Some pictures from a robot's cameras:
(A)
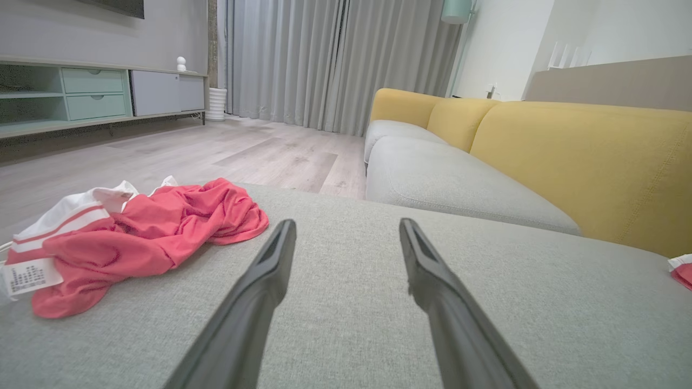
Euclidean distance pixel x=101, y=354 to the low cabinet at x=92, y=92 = 2.09m
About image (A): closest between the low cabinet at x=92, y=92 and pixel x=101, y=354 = pixel x=101, y=354
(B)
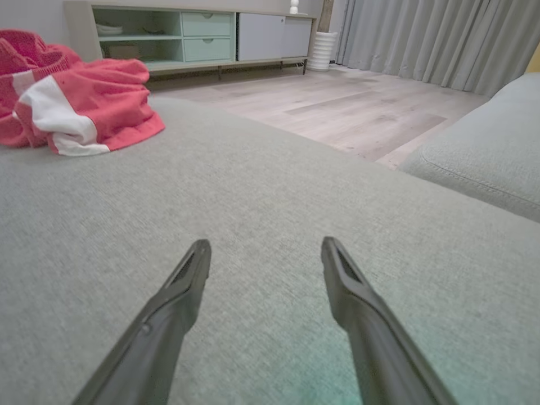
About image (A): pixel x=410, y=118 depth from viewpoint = 2.80m
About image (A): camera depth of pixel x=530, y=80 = 1.69m
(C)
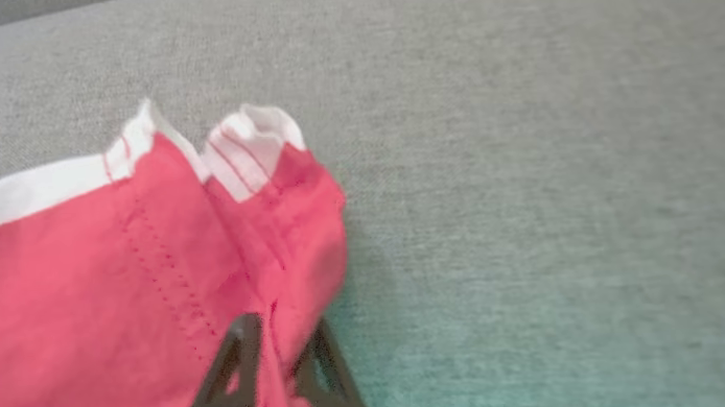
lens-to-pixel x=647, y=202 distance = 0.11m
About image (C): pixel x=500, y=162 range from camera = 0.12m
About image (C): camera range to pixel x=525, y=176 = 0.12m
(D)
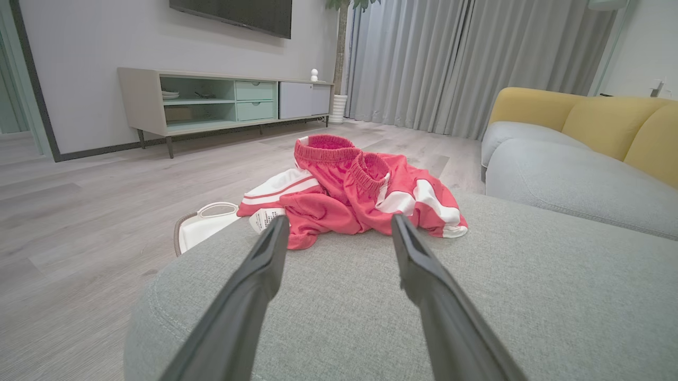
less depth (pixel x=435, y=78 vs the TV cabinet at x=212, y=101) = the TV cabinet at x=212, y=101
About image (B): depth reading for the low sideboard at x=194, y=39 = 1.94m
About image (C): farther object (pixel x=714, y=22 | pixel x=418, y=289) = pixel x=714, y=22
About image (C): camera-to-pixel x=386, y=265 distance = 0.10m
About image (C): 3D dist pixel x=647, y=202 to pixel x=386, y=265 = 0.05m
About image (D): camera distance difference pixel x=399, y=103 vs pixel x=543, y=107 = 1.44m
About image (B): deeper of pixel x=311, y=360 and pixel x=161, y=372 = pixel x=311, y=360
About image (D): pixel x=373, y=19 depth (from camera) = 3.56m
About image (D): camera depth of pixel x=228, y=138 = 2.21m
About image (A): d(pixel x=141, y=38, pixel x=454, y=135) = 2.74m
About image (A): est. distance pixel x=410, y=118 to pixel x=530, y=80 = 1.24m
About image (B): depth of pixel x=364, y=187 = 0.24m
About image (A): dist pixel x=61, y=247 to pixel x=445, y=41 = 4.07m
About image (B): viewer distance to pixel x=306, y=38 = 2.73m
